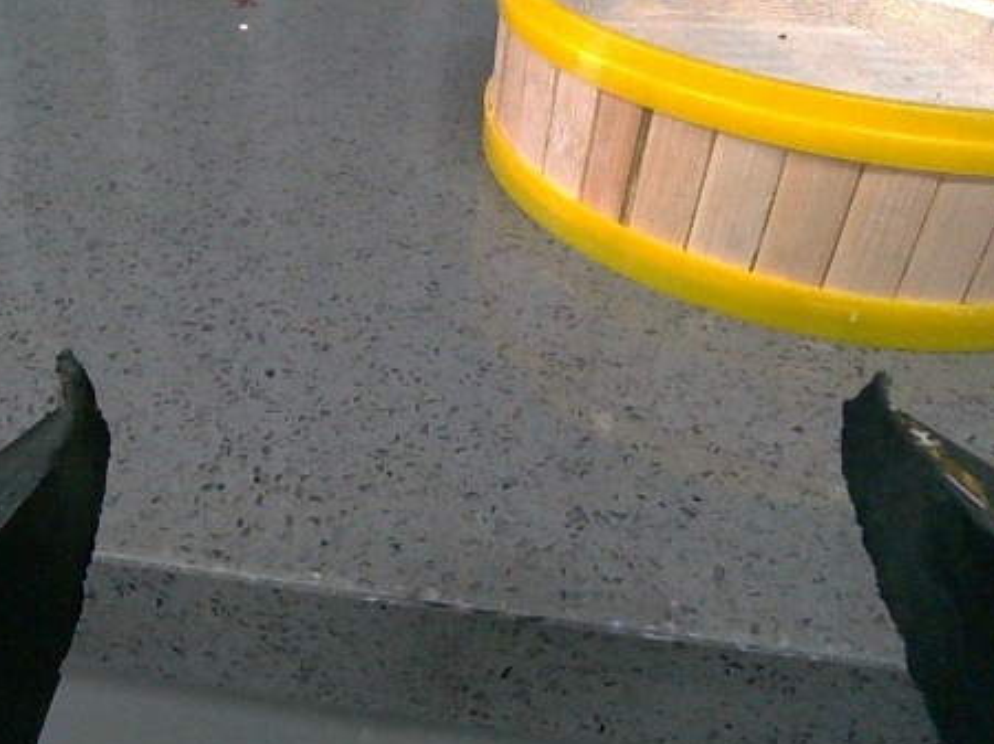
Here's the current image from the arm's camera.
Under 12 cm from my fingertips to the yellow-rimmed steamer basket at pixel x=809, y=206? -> No.
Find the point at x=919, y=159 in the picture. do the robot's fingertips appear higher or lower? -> Lower.
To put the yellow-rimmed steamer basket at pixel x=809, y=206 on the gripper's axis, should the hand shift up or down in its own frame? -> Down.
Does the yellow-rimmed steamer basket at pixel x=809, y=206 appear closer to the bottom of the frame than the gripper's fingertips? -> No.
